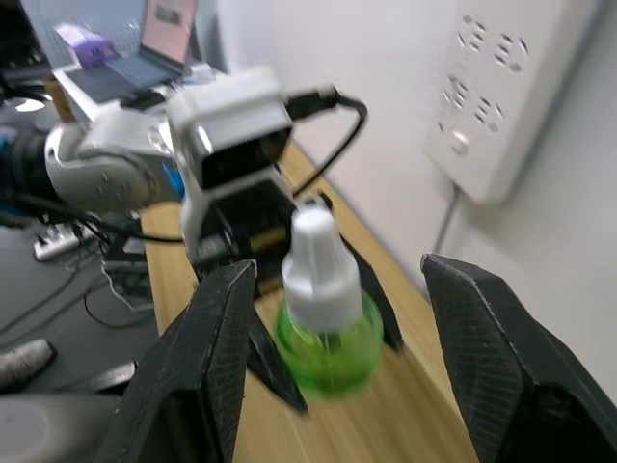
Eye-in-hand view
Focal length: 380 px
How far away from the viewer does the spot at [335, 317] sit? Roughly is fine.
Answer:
13 cm.
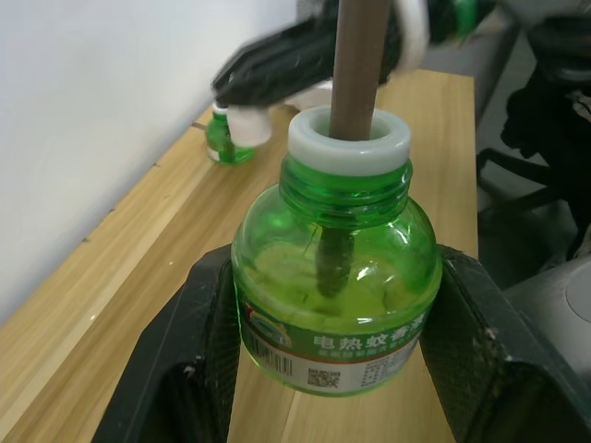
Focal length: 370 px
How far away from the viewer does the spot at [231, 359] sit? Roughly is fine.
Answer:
7 cm.
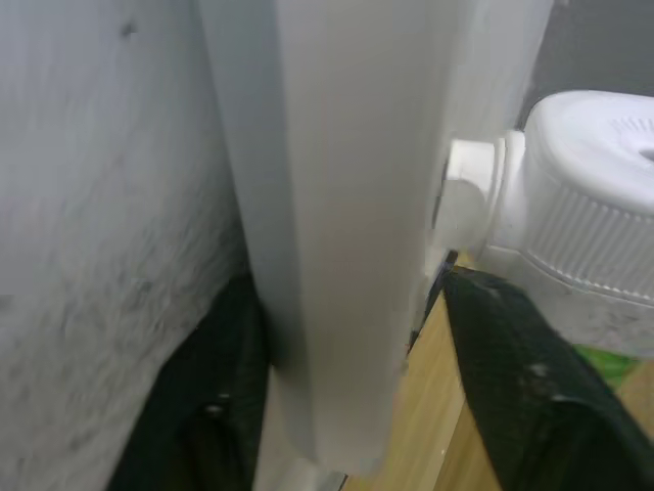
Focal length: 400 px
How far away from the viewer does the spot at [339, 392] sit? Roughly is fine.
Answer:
9 cm.
